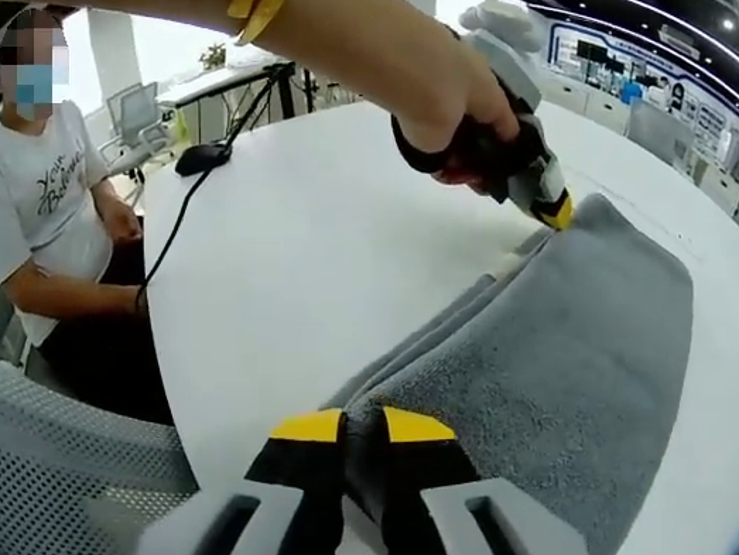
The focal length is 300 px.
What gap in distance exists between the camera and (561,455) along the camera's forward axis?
0.377 ft

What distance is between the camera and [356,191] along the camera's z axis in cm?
31.4

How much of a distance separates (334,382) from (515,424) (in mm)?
106

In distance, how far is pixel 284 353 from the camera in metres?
0.181

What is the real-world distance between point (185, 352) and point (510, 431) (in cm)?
21.4

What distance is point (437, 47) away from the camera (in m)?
0.104

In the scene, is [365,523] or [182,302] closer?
[365,523]

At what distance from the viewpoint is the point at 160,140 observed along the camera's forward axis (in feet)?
6.171

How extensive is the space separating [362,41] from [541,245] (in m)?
0.222

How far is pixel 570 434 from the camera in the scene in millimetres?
122

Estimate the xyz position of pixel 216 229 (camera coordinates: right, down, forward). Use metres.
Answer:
(-0.158, -0.051, 0.279)

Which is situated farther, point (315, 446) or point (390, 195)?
point (390, 195)

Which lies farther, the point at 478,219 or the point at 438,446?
the point at 478,219

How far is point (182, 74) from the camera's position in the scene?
89.70 inches

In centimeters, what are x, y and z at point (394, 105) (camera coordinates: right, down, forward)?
(1.3, -8.1, 12.3)

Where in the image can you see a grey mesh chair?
(44, 470)

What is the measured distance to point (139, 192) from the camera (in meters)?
1.823

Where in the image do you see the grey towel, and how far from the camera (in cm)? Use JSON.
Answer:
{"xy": [567, 359], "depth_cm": 15.5}

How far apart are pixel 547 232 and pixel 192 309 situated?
335mm
